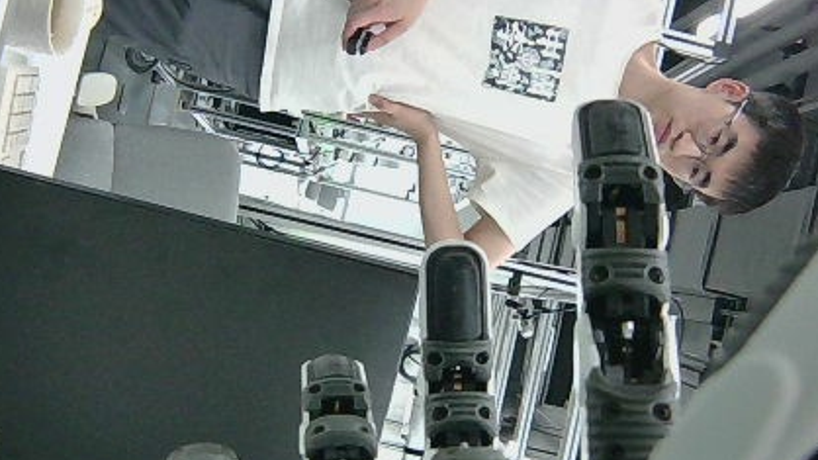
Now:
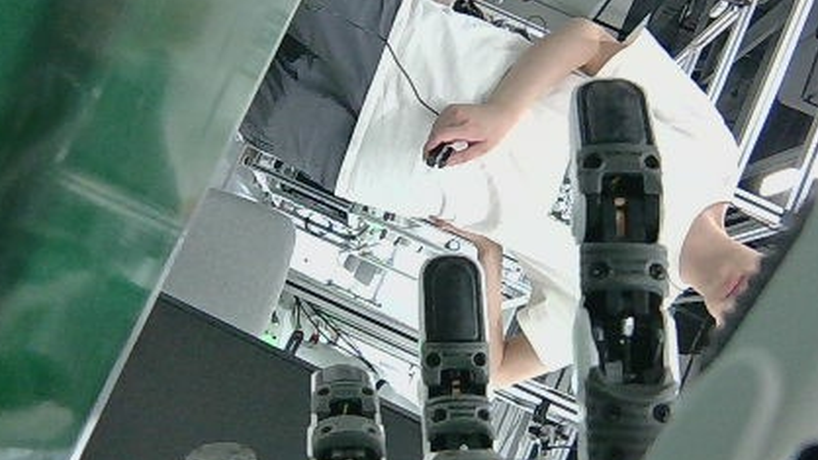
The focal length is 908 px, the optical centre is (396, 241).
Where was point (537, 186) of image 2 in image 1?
[465, 57]
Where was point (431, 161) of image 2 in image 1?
[351, 49]
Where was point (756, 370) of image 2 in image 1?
on the gripper
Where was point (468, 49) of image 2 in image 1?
out of view
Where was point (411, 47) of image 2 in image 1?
out of view
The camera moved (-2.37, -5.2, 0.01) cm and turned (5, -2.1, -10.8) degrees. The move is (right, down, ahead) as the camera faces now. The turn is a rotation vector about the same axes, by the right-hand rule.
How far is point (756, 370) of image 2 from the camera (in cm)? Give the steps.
Match in image 1: it moves with the camera, so can't triangulate
Depth: about 7.5 cm
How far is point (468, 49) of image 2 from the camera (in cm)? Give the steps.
Match in image 1: out of view, so can't triangulate
Depth: about 143.9 cm
